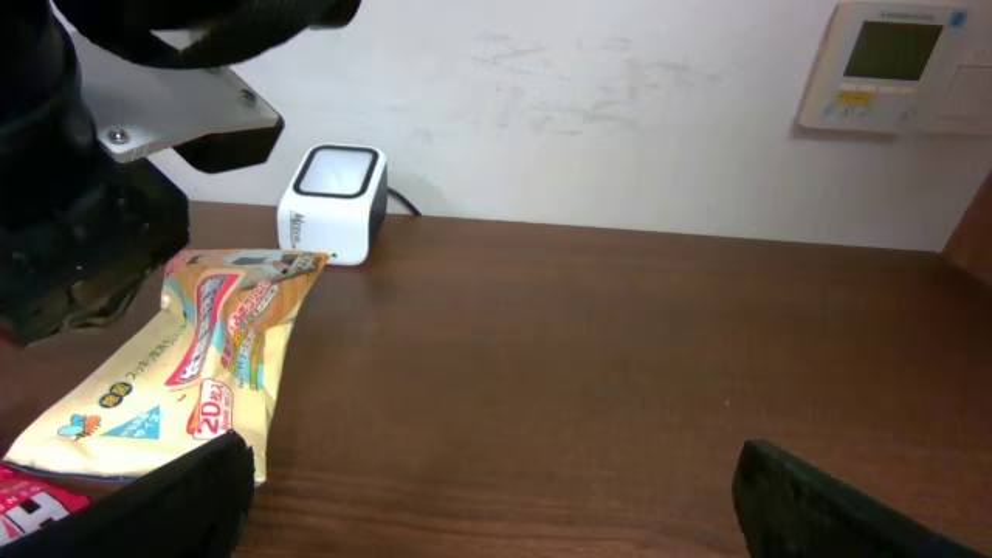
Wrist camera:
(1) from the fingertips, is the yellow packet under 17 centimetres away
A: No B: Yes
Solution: A
